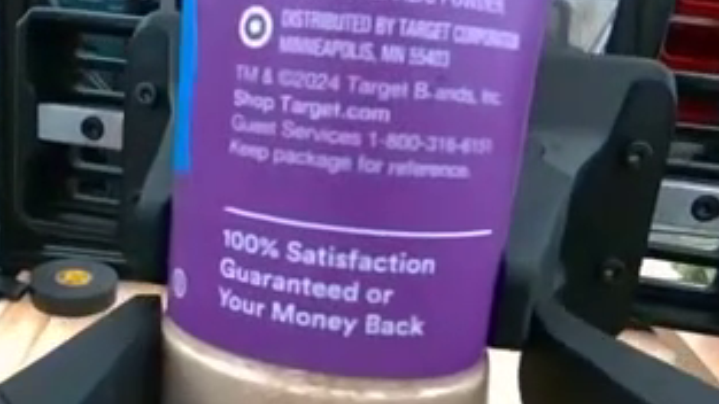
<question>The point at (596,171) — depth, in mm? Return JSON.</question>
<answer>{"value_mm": 157}</answer>
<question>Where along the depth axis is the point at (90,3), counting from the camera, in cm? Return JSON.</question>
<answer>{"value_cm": 239.0}</answer>
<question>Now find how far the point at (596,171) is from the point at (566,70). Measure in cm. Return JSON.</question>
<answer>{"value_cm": 2.1}</answer>
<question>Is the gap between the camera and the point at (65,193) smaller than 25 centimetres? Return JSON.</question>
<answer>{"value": true}</answer>
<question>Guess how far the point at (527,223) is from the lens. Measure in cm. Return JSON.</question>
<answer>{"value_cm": 10.5}</answer>
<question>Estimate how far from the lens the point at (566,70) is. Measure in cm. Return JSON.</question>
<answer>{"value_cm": 15.4}</answer>
